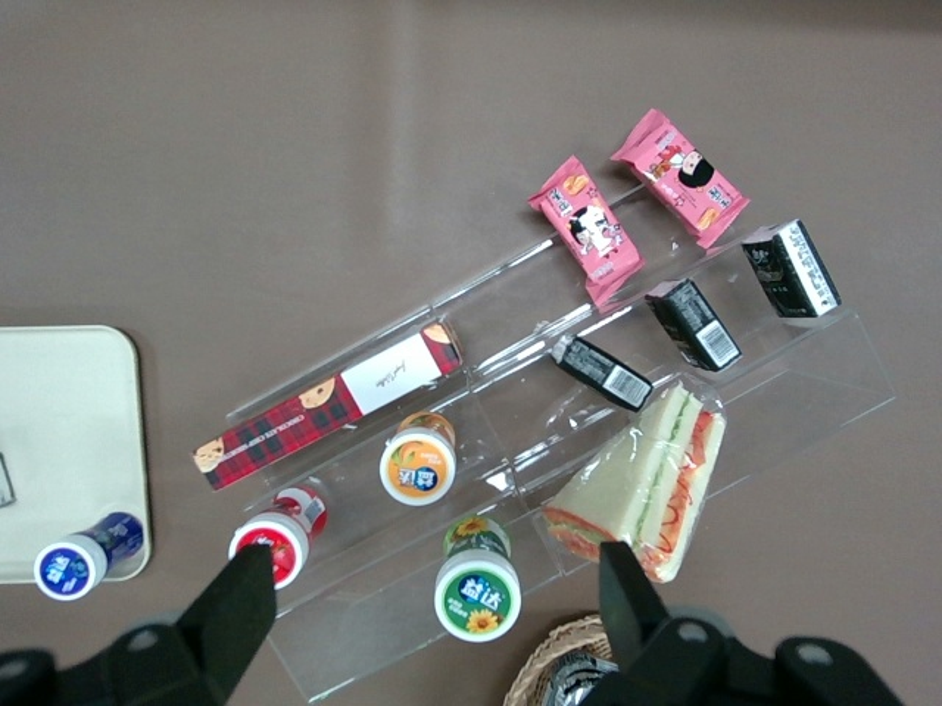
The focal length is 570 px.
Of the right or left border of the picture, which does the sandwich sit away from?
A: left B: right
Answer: A: left
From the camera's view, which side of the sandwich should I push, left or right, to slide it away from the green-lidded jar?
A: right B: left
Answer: B: left
